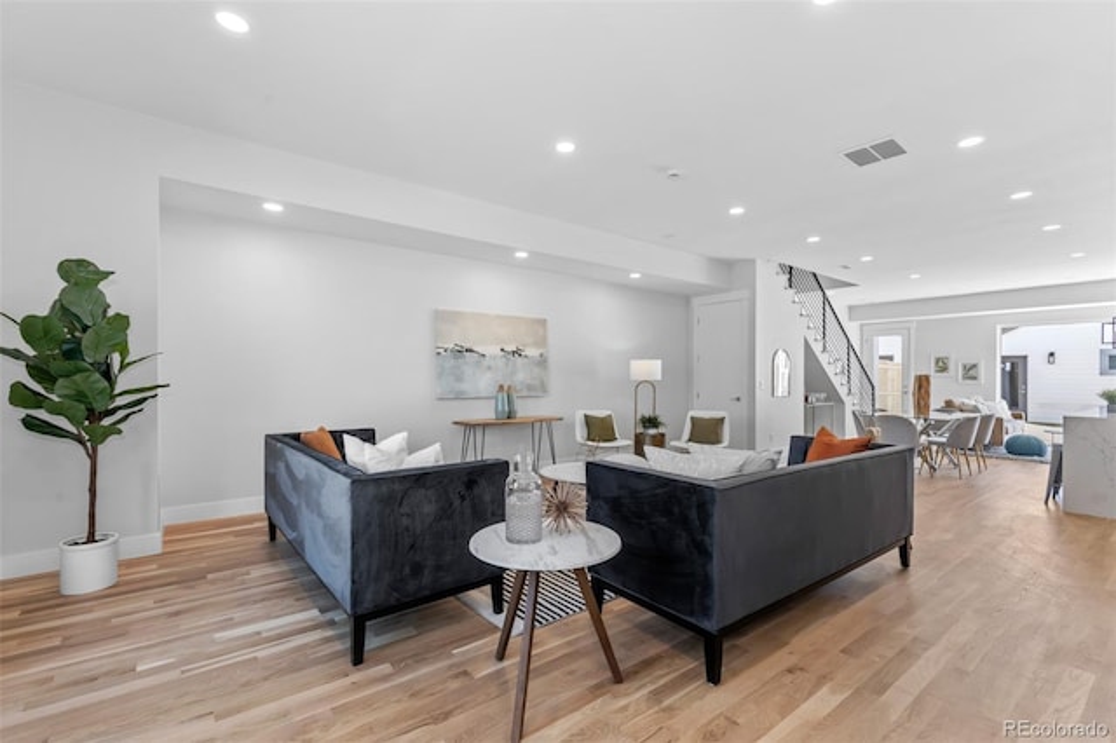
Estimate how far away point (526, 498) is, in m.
2.029
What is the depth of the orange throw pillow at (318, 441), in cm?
332.9
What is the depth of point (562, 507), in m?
2.154
